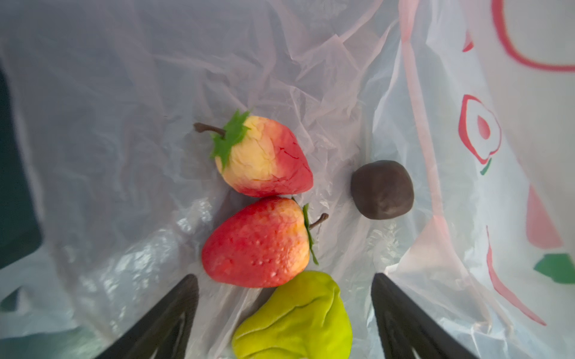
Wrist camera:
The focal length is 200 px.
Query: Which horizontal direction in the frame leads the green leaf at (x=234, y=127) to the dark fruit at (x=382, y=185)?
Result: right
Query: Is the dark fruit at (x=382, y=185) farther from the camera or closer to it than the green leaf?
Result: farther
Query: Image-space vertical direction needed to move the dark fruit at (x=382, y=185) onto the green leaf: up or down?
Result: up
